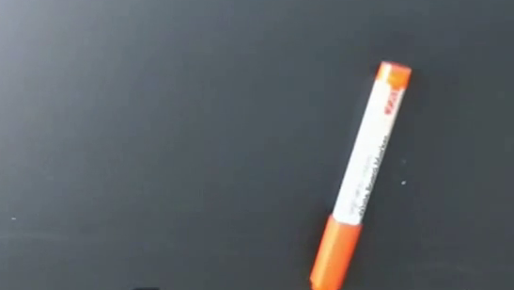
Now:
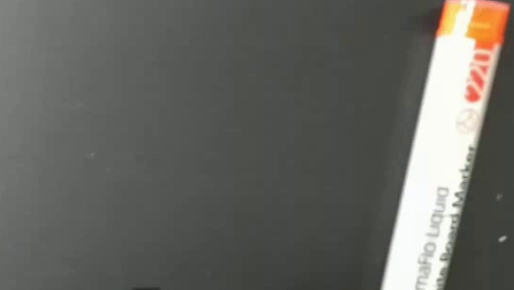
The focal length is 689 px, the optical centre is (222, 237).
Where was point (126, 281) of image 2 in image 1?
[206, 180]
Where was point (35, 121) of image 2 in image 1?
[170, 93]
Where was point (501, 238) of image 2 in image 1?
[404, 178]
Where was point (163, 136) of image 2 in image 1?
[234, 107]
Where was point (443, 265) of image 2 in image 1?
[369, 188]
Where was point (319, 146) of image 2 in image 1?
[313, 120]
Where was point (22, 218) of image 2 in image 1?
[156, 142]
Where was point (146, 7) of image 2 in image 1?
[233, 42]
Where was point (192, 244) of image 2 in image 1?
[242, 164]
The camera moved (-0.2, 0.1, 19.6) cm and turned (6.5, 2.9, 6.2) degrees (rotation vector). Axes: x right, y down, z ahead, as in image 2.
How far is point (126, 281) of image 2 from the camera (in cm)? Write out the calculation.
Same point in image 1: (206, 180)
Lens distortion: small
With the camera's turn undone = (206, 180) rotated by (-6.5, -2.9, -6.2) degrees = (169, 262)
Shift in x = 169 - 126 = 43 px
Pixels from centre = 169 - 222 = -53 px
Depth = (focal length · move right - pixels from centre · move ahead) / shift = (689 · (-0.2) - (-53) · 19.6) / 43 = (-137.8 - (-1038.8)) / 43 = 901 / 43 = 21.0 cm
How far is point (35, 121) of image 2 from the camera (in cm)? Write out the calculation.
Same point in image 1: (170, 93)
Lens distortion: small
With the camera's turn undone = (170, 93) rotated by (-6.5, -2.9, -6.2) degrees = (125, 181)
Shift in x = 125 - 35 = 90 px
Pixels from centre = 125 - 222 = -97 px
Depth = (focal length · move right - pixels from centre · move ahead) / shift = (689 · (-0.2) - (-97) · 19.6) / 90 = (-137.8 - (-1901.2)) / 90 = 1763.4 / 90 = 19.6 cm
